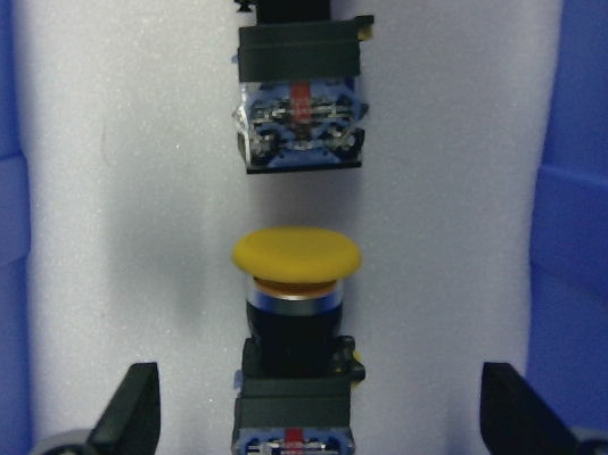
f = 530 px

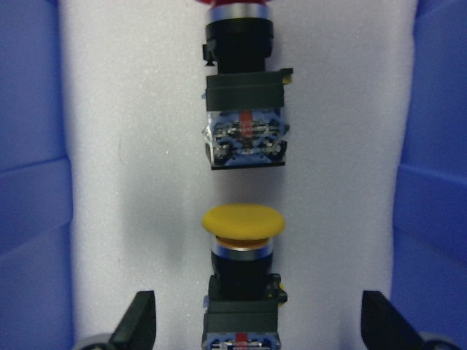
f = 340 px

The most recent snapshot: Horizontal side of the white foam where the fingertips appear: right
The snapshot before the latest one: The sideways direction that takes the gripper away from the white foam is right.
